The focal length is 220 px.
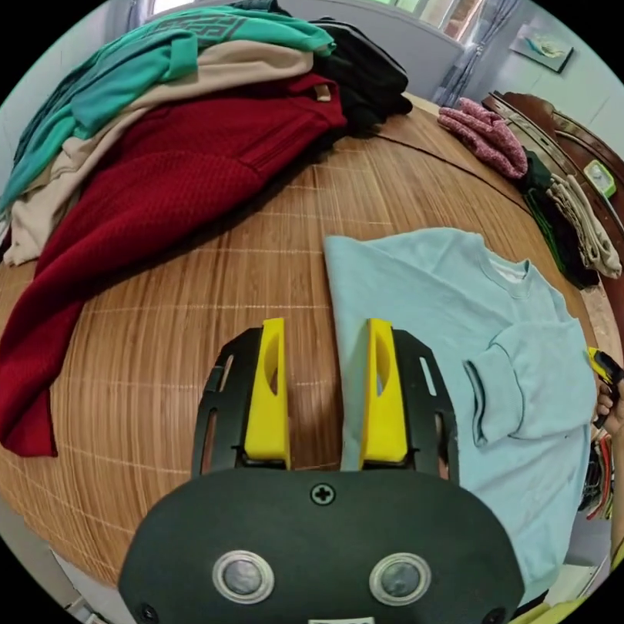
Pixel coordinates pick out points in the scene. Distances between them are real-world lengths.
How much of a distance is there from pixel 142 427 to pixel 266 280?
17.6 centimetres

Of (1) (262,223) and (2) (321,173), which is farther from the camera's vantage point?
(2) (321,173)

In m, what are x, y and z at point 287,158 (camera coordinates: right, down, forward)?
(-0.031, -0.184, 0.224)

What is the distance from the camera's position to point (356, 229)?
25.6 centimetres

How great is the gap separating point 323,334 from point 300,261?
81 mm

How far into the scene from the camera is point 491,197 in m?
0.411

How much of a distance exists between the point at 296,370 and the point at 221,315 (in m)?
0.083

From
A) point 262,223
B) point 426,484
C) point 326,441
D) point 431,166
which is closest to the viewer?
point 426,484

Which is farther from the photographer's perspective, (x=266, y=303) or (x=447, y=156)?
(x=447, y=156)

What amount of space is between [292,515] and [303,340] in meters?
0.153

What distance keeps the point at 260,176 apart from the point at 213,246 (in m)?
0.090

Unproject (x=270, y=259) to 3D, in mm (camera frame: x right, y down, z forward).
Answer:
(-42, -54, 217)

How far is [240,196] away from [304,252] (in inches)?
3.53

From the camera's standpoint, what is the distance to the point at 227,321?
184 millimetres

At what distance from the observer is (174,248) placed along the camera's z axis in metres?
0.203

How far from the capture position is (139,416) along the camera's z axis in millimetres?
136

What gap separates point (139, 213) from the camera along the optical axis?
0.512 feet

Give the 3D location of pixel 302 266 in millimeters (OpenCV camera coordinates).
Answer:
(-10, -46, 220)

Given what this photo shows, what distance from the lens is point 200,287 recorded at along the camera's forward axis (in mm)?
191

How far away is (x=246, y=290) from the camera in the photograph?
199 millimetres

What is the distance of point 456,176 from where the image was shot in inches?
15.70

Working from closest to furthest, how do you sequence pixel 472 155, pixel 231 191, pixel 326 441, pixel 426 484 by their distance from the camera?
1. pixel 426 484
2. pixel 326 441
3. pixel 231 191
4. pixel 472 155

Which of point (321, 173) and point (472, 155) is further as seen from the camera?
point (472, 155)
